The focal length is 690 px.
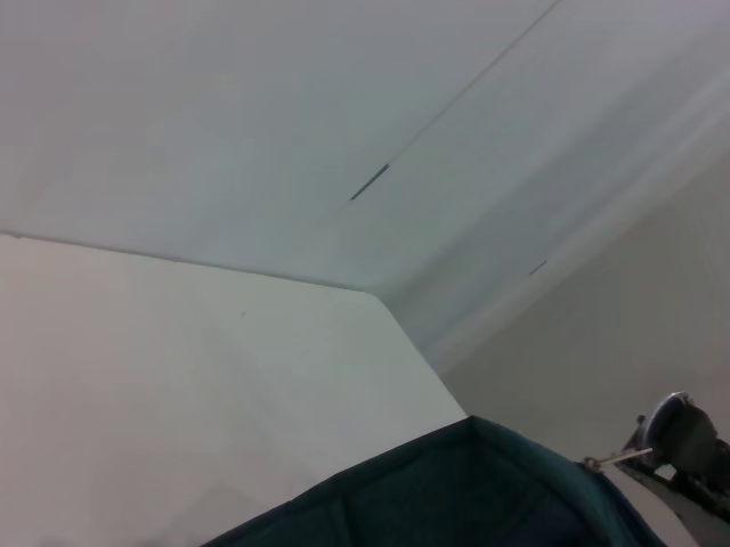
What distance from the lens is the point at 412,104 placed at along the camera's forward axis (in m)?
0.52

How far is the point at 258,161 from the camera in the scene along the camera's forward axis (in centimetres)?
45.7

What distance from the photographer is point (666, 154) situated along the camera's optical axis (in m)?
1.09

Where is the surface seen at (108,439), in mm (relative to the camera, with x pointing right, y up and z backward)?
(-120, -79, -339)

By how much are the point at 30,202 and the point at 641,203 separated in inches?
45.18

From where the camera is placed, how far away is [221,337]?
48.1 cm

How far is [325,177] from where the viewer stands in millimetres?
526

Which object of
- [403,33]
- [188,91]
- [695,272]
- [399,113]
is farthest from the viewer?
[695,272]

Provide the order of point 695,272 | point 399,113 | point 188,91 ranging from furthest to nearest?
1. point 695,272
2. point 399,113
3. point 188,91

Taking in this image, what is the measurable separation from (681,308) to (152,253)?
123.1 centimetres

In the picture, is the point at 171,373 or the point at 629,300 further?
the point at 629,300

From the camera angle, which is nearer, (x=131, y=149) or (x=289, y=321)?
(x=131, y=149)

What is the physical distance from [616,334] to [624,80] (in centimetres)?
81.6

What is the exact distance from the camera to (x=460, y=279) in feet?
3.20

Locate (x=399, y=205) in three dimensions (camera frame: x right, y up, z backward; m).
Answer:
(0.040, 0.066, -0.652)

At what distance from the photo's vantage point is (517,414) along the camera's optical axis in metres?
1.49

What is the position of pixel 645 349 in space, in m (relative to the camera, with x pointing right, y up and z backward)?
(0.585, -0.149, -1.427)

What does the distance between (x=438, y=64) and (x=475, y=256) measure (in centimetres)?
46.5

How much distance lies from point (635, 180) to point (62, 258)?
0.94 m

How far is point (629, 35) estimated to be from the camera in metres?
0.65

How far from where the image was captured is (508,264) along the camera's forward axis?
106.7 centimetres

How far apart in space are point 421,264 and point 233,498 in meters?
0.48

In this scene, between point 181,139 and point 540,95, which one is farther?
point 540,95
